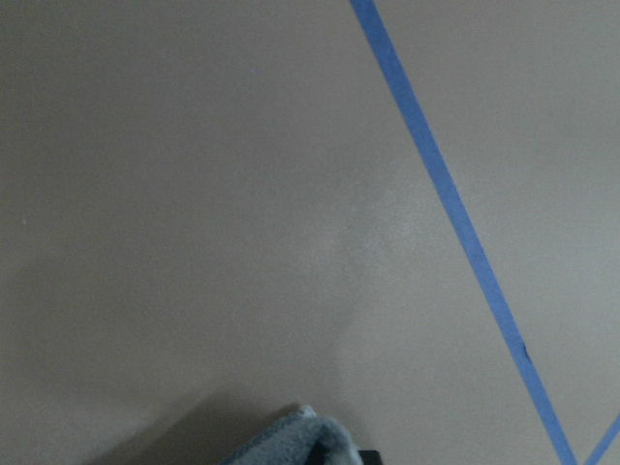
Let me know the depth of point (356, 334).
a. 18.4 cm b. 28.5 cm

a. 18.4 cm

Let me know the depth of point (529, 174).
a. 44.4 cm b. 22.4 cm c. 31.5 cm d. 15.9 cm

b. 22.4 cm

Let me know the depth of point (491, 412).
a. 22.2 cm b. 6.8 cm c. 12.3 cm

a. 22.2 cm

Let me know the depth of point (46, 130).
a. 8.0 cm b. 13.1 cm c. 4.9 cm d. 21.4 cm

b. 13.1 cm

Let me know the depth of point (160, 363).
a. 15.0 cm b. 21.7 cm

a. 15.0 cm

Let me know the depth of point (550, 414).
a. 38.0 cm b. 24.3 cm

b. 24.3 cm

